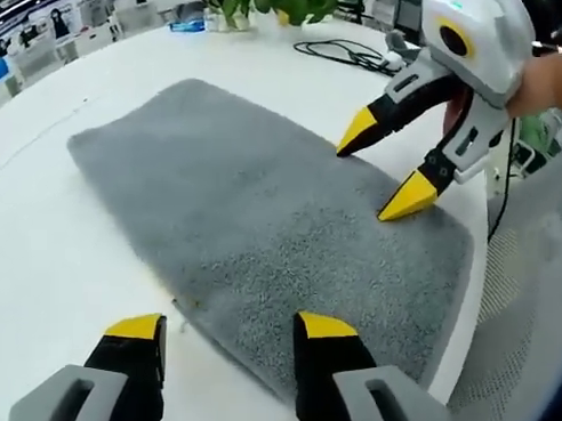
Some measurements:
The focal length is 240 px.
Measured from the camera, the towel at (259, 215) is 6.3 inches away.
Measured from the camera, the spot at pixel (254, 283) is 5.2 inches away.
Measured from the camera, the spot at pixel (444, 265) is 5.8 inches away.
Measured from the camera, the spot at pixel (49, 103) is 11.7 inches away.
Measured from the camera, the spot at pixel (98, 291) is 4.8 inches away.
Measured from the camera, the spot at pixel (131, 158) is 7.3 inches away.
